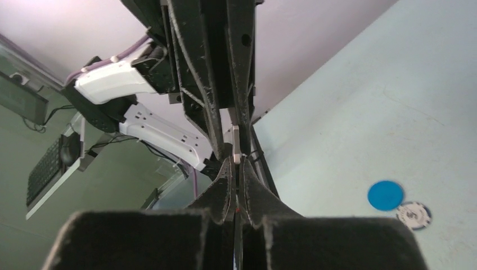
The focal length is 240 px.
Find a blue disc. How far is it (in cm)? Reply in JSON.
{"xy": [385, 193], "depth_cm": 37.8}
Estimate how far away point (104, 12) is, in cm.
63.3
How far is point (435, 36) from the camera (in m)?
0.492
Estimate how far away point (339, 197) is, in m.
0.434
